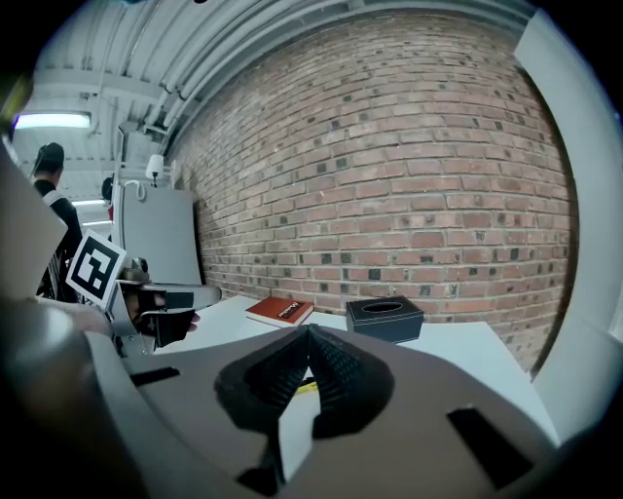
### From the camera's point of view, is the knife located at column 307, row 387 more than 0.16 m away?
Yes

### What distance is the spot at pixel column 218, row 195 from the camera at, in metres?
Approximately 0.819 m

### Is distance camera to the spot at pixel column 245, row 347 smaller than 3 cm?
No

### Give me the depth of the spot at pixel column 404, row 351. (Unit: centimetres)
Approximately 6.0 cm

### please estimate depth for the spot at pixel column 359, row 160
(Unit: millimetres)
Approximately 451 mm

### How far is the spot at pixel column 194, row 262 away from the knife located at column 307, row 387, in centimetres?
Approximately 106.7 cm

